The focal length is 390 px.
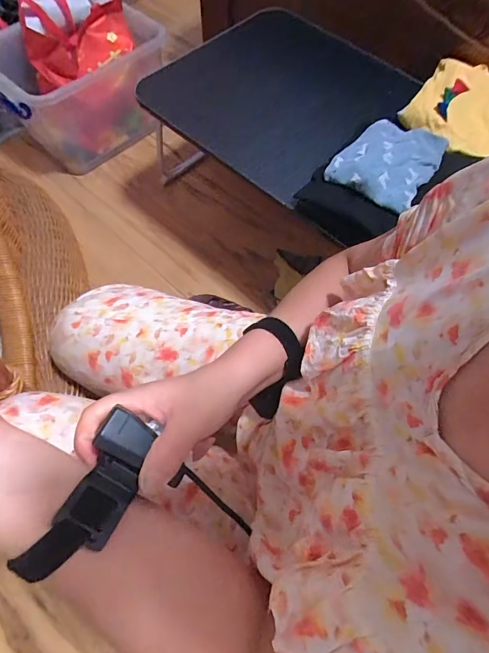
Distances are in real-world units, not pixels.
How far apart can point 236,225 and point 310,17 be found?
53.3cm

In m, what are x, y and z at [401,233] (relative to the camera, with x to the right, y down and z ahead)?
(0.142, -0.084, 0.351)

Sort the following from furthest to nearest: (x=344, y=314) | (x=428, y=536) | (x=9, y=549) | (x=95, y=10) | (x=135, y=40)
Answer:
(x=135, y=40) → (x=95, y=10) → (x=344, y=314) → (x=9, y=549) → (x=428, y=536)

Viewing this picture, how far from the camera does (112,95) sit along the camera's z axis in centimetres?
108.1

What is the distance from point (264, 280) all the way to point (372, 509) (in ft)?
2.655

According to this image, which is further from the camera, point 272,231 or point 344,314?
point 272,231

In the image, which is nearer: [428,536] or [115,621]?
[428,536]

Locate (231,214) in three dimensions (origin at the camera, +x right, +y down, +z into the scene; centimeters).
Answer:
(-3.9, -32.9, 114.0)

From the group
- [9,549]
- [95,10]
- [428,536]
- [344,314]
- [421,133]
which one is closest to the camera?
[428,536]

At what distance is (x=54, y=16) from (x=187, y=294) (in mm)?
840

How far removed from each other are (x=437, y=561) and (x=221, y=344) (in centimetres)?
33.7

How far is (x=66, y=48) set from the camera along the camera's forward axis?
1.076 m

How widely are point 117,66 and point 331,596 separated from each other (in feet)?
4.091

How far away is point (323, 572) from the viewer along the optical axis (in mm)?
230

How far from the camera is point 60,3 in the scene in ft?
3.424

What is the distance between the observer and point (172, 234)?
108.9 centimetres

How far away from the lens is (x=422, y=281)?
0.301 m

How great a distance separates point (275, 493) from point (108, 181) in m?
1.047

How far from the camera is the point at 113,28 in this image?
1.112m

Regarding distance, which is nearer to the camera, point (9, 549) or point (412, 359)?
point (9, 549)

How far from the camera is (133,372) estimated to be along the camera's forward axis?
48.7 cm

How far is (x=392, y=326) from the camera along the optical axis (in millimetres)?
301

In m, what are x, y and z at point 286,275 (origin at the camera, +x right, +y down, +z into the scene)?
(0.105, -0.128, 0.967)
